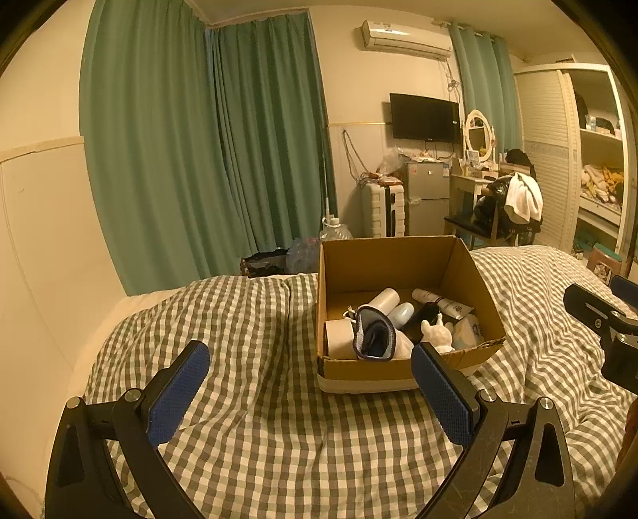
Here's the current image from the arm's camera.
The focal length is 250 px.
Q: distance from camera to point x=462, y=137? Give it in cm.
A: 172.1 centimetres
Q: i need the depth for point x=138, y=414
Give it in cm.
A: 5.1 centimetres
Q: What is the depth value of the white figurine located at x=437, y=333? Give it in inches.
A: 10.6 inches
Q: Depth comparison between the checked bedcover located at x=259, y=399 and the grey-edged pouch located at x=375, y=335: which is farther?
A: The checked bedcover
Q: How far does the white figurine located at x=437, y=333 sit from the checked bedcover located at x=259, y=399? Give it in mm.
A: 239 millimetres
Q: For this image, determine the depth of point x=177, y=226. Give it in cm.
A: 111.3 centimetres
